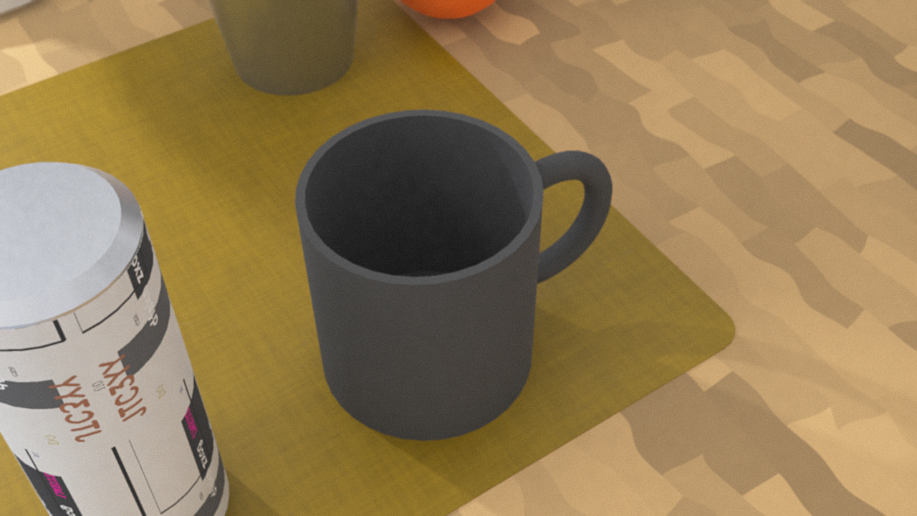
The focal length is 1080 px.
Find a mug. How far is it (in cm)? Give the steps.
Position in the image: (426, 226)
Edge pixels: (380, 432), (477, 119)
Size in the image = sqrt((477 - 380)^2 + (432 - 119)^2) = 328 px
Actual size: about 11.1 cm
Depth = focal length * actual size / size in the image = 1080 * 11.1 / 328 = 36.5 cm
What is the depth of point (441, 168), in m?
0.38
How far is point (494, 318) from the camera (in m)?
0.33
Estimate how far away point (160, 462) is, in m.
0.30
